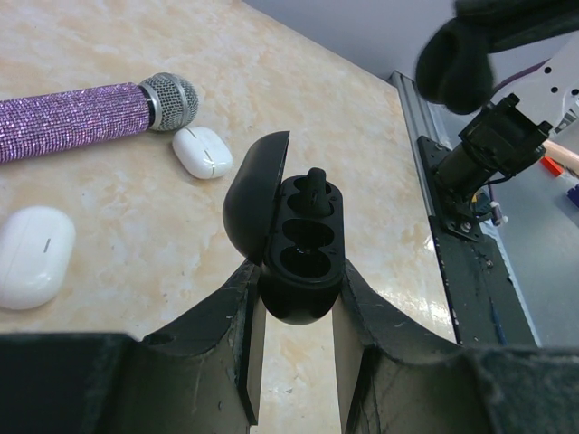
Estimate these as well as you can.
From the camera's viewpoint, is the worktop near x=125, y=218 closer in than the black charging case near x=298, y=249? (yes/no) no
From the camera's viewpoint, is the purple glitter microphone near x=34, y=122 closer in than the smaller white case near x=203, y=150? (yes/no) yes
From the camera's viewpoint, is the spot at pixel x=494, y=136 closer in than the spot at pixel x=574, y=232? (yes/no) yes
From the camera's viewpoint, is the spot at pixel x=182, y=134 closer in than the spot at pixel x=448, y=177? (yes/no) yes
From the camera's viewpoint, is the spot at pixel x=251, y=373 closer in than the spot at pixel x=286, y=380? (yes/no) yes
Please tell me the depth of the spot at pixel x=392, y=231 as seen from the camera. Tell me briefly. The camera is 0.440 metres from the spot at pixel x=392, y=231.
